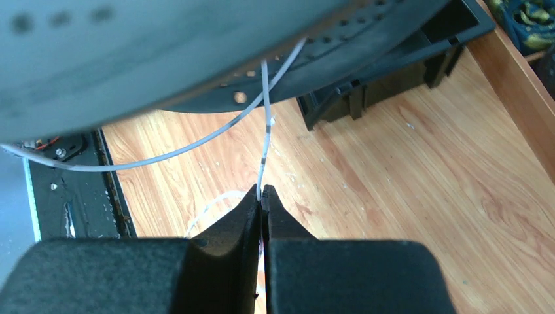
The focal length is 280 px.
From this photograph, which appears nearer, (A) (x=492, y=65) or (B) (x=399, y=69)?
(B) (x=399, y=69)

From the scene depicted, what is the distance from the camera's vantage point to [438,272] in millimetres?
32

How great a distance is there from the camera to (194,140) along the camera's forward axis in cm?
37.9

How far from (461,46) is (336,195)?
18.1 centimetres

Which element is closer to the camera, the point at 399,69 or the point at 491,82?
the point at 399,69

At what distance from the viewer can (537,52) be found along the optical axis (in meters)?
0.250

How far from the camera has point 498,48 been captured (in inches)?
10.57

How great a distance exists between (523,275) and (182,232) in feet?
1.141

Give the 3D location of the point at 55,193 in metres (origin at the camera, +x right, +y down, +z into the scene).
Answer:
(-0.325, 0.056, 0.413)

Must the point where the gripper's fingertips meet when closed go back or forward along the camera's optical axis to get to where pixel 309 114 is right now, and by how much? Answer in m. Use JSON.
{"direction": "forward", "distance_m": 0.149}

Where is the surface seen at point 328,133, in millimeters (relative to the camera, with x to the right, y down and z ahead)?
(63, -26, 331)

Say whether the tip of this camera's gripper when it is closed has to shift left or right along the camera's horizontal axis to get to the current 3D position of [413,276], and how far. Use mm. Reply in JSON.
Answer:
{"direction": "right", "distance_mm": 21}

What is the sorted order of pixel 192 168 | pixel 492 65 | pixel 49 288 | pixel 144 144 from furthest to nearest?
pixel 144 144 > pixel 192 168 > pixel 492 65 > pixel 49 288

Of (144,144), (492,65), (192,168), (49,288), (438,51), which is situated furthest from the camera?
(144,144)

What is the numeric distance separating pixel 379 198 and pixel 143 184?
302 millimetres

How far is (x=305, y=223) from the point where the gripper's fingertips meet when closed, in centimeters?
17.5

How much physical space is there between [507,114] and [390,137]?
0.379 ft

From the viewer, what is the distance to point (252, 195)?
12.8 cm

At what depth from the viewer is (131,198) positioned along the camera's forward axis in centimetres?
38.0

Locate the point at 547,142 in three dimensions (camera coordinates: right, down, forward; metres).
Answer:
(0.245, -0.011, 0.251)

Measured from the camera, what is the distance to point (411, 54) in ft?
0.813

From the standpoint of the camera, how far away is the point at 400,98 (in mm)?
320

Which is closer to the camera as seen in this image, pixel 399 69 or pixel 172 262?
pixel 172 262

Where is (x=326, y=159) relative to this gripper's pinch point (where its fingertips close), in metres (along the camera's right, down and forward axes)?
(0.065, -0.015, 0.175)

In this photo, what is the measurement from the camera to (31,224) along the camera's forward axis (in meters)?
0.410

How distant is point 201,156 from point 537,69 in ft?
1.177

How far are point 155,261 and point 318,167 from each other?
29.8cm
